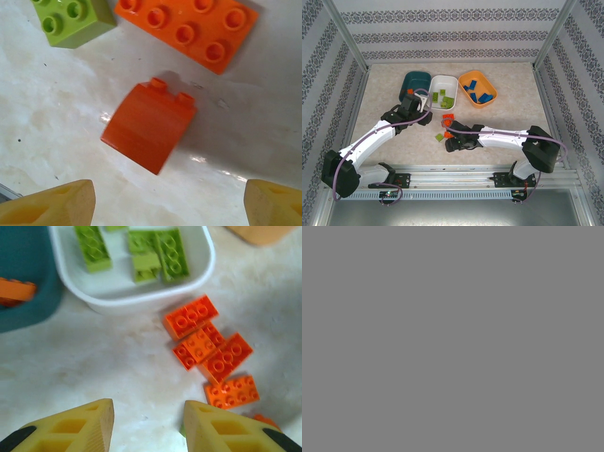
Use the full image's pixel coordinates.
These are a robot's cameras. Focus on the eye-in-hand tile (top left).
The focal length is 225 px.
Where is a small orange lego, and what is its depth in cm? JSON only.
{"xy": [149, 126], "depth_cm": 10.2}
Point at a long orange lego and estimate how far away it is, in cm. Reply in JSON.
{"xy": [186, 16], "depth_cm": 10.3}
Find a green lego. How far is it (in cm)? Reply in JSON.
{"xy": [70, 4], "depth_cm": 10.5}
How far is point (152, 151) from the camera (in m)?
0.101
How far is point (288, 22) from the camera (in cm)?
10.2
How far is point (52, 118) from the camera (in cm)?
14.8
